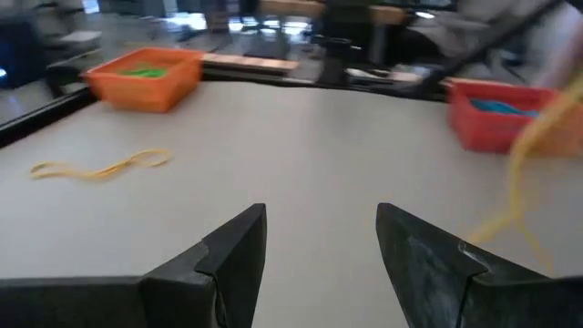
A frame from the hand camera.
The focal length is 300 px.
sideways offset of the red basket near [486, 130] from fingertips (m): 0.223 to the right
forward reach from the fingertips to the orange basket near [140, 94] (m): 0.328
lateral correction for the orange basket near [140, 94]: left
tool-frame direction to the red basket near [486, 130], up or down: down
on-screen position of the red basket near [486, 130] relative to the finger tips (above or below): above
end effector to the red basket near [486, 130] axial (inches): 10.0
